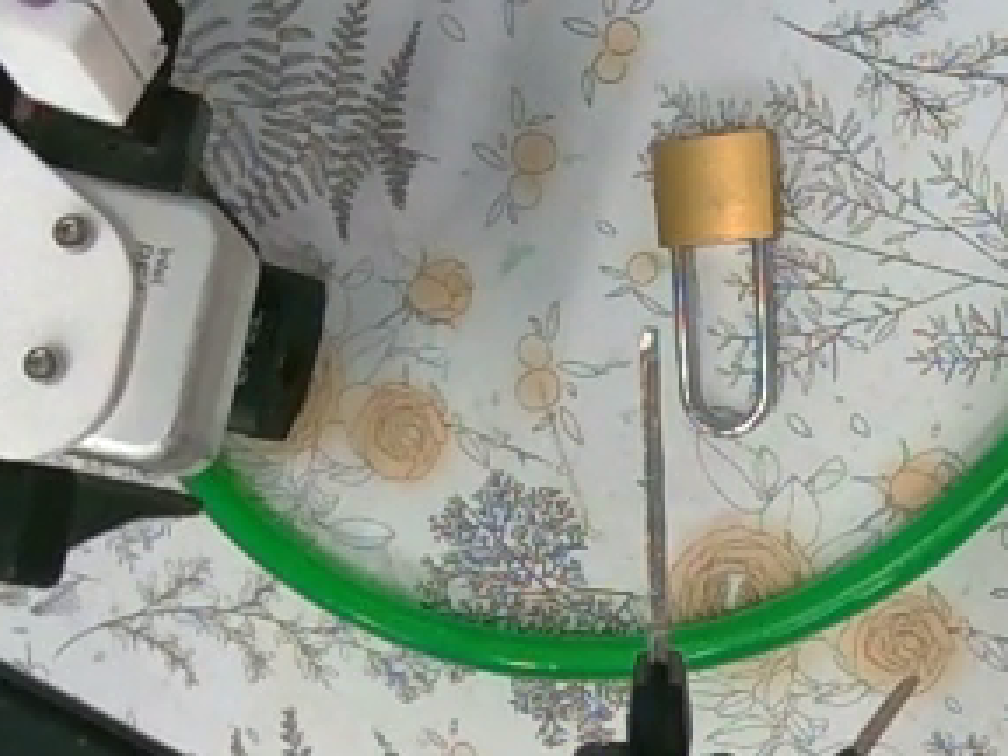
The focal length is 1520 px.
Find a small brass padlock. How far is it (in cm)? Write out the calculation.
Location: (719, 176)
Opposite edges: (715, 134), (715, 432)
Size in pixels = 432 − 134 = 298 px
True size ≈ 7.2 cm
Distance from the camera = focal length × true size / size in pixels = 1520 × 7.2 / 298 = 36.7 cm
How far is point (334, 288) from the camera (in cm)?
41.8
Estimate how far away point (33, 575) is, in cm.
28.5
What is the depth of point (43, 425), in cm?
22.4
